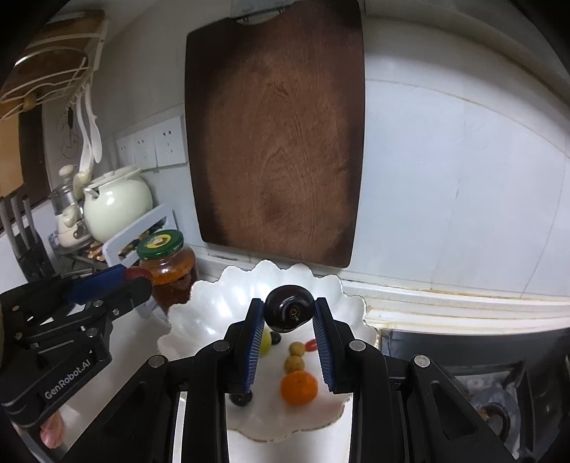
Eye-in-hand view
Estimate the distance between the camera and the dark fruit located at (240, 398). I need it in millimeters.
=> about 209 mm
farther from camera: the knobbly tan fruit located at (294, 358) than the dark round plum located at (289, 312)?
=> yes
Find the distance between the spot at pixel (333, 218) and the camera. I need it in millimeters.
=> about 286 mm
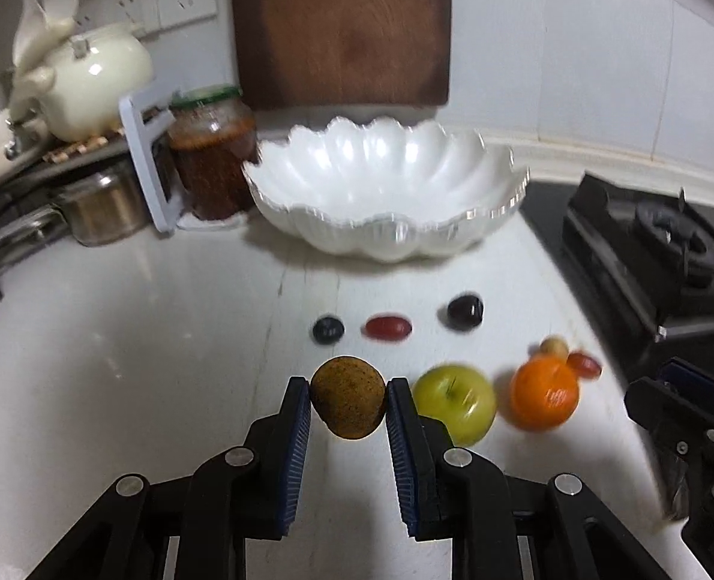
Estimate the distance between the camera and the brown fruit located at (348, 397). I need it in millimeters.
=> about 112 mm
farther from camera: the spot at pixel (526, 19) than the spot at pixel (153, 388)?
=> yes
Find the distance between the spot at pixel (218, 141) and the camera. I need it in millimeters.
=> about 336 mm
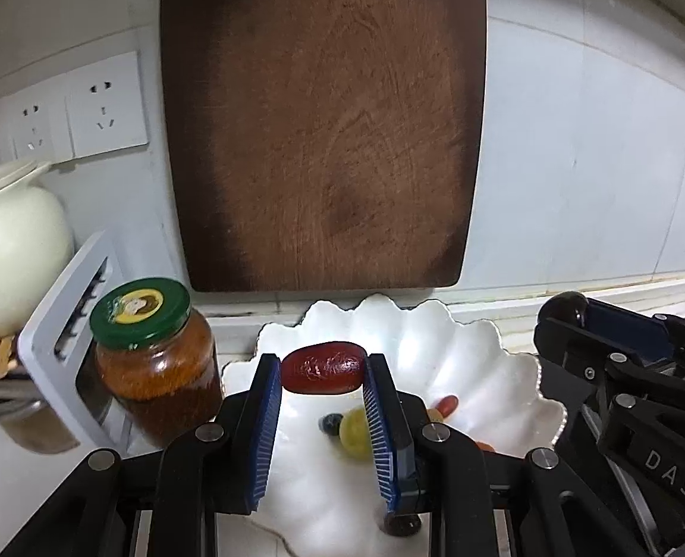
Estimate the distance between the camera and the green-lidded jar located at (153, 353). I need it in millimeters.
=> about 230 mm
farther from camera: the spot at pixel (406, 251) than the wooden cutting board located at (326, 85)?
=> yes
Find the distance between the white scalloped bowl located at (475, 372) and the camera. I need it in millimeters.
=> about 347 mm
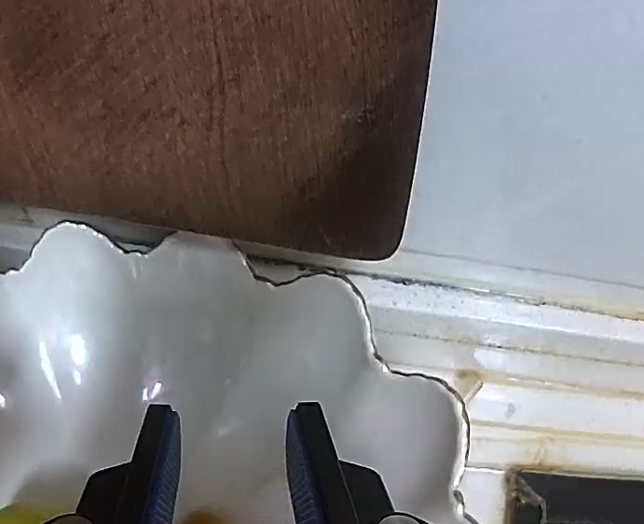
Estimate the distance between the camera and the spot at pixel (600, 67). I need it in millimeters.
=> about 164 mm
farther from camera: the spot at pixel (30, 189) than the spot at pixel (266, 398)?
=> no
Find the distance between the spot at pixel (330, 206) and the camera. I need it in millimeters.
=> about 181 mm
